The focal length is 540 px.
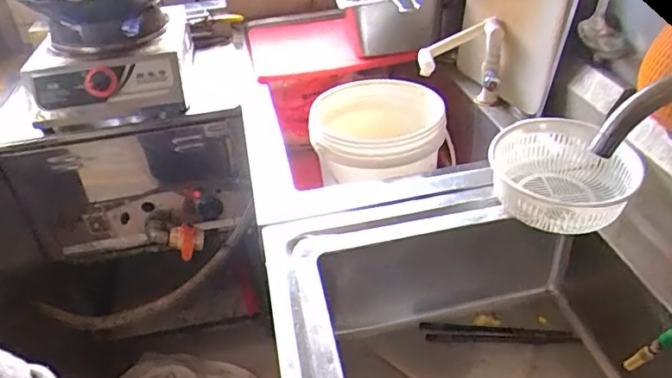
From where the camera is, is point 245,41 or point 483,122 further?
point 245,41

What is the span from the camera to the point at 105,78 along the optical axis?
3.697ft

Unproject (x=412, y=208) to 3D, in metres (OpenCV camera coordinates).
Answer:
(0.124, 0.032, 0.884)

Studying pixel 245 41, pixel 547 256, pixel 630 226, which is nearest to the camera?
pixel 630 226

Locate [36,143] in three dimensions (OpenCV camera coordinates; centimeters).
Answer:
(-65.1, -9.9, 118.4)

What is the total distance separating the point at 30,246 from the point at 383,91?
92.0 cm

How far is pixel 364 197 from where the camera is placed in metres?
0.909

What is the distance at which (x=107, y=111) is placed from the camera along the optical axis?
1173mm

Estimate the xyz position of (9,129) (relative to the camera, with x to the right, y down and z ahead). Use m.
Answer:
(-0.831, -0.151, 1.386)

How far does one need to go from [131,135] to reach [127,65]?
16.5cm

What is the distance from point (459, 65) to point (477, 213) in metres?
0.588

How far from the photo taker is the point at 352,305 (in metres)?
0.929

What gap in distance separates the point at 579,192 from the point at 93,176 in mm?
1026

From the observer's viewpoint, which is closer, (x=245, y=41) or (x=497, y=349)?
(x=497, y=349)

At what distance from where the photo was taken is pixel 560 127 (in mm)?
902

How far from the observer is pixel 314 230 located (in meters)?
0.846

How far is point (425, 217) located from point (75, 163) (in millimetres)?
809

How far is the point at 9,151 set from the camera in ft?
3.817

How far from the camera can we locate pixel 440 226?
0.841m

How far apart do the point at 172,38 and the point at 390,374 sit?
950 mm

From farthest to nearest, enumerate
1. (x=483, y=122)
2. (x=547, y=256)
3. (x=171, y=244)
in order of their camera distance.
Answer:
(x=171, y=244) → (x=483, y=122) → (x=547, y=256)

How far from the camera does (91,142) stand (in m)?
1.204

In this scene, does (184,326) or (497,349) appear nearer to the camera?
(497,349)
